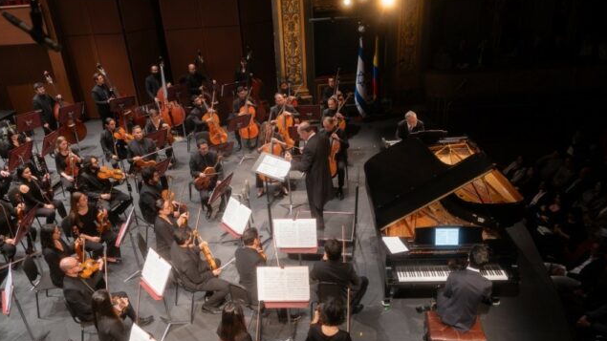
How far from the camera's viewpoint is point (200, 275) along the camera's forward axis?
216 inches

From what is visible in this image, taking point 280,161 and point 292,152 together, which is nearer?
point 280,161

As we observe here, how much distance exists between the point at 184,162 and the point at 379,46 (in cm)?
542

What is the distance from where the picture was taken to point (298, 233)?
5316 millimetres

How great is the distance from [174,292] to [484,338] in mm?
3823

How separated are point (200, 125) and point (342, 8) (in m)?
4.64

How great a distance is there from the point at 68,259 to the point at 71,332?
1.34 meters

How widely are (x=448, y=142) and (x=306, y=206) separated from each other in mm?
2564

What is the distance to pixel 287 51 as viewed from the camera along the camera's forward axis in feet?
38.3

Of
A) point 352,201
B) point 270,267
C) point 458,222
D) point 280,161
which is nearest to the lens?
point 270,267

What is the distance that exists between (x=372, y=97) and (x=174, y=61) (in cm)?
572

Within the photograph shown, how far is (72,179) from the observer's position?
7.49m

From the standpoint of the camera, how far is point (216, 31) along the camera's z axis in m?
12.8

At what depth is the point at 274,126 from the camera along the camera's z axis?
8857mm

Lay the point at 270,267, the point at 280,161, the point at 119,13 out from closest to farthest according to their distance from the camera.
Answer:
the point at 270,267
the point at 280,161
the point at 119,13

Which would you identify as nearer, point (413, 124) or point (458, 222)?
point (458, 222)

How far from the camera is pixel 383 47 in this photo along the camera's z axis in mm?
12010

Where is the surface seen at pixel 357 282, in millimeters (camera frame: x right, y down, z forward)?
(601, 1238, 5101)

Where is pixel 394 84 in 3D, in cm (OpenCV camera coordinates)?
(239, -227, 1233)

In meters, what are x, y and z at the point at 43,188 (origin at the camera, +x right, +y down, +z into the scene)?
(-4.18, 0.29, 7.24)

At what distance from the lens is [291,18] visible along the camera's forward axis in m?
11.3

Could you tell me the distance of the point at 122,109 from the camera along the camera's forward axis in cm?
934

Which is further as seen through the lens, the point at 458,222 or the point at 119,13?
the point at 119,13
